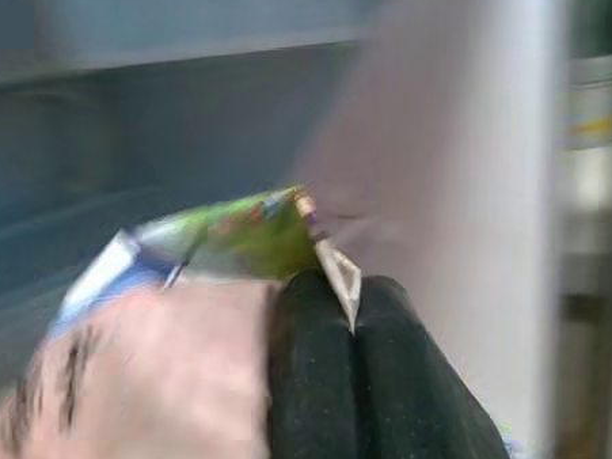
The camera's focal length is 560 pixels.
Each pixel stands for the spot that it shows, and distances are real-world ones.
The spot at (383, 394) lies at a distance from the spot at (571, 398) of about 28.5 cm.
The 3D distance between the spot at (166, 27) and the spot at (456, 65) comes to 14.6 cm.
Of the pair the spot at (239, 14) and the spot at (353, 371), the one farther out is the spot at (239, 14).
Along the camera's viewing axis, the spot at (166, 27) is 20.0 cm out.
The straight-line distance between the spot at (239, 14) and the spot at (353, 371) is 19.6 cm.
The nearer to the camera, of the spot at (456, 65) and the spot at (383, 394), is the spot at (383, 394).
